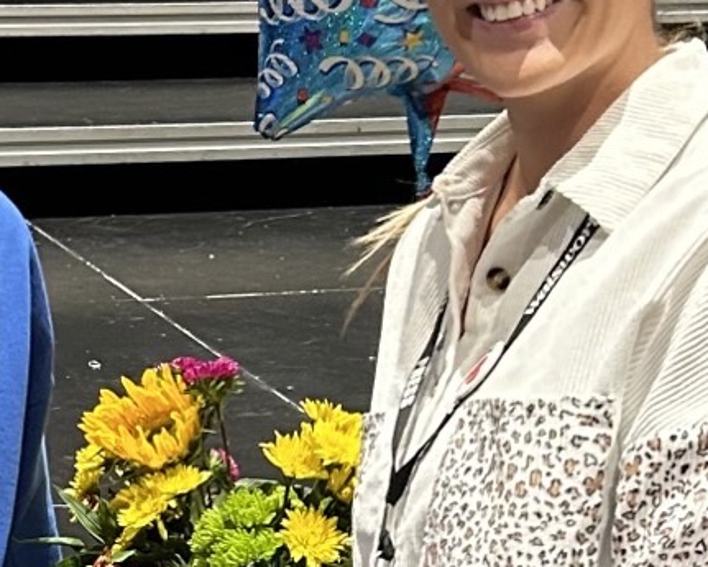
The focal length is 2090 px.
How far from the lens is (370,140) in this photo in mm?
5782

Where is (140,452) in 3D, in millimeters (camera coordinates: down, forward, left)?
(162, 1991, 203)

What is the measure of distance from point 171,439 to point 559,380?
0.95 metres

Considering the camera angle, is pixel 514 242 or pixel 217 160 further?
pixel 217 160

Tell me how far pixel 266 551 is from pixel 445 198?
71cm

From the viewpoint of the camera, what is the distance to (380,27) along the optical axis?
2.98m

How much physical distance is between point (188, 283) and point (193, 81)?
1.88 meters

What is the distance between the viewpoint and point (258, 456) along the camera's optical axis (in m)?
3.46

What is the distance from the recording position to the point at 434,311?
1.30 metres

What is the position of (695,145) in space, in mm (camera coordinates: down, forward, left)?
(-74, 1131, -181)

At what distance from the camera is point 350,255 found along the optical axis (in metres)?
5.12

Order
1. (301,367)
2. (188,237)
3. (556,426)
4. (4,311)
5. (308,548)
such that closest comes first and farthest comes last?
1. (556,426)
2. (4,311)
3. (308,548)
4. (301,367)
5. (188,237)

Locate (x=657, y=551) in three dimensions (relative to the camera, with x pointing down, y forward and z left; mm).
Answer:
(130, 1040, -147)

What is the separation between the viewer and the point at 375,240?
1492 mm

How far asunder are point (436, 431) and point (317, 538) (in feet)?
2.53

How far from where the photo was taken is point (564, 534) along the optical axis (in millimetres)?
1079

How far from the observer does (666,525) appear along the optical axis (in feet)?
3.41

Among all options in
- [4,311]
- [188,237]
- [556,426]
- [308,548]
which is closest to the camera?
[556,426]

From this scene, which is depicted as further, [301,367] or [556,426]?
[301,367]

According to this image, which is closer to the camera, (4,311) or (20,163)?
(4,311)

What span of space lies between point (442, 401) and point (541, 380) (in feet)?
0.34

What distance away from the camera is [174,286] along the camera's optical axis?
15.4 ft

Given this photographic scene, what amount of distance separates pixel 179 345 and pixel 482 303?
9.63ft
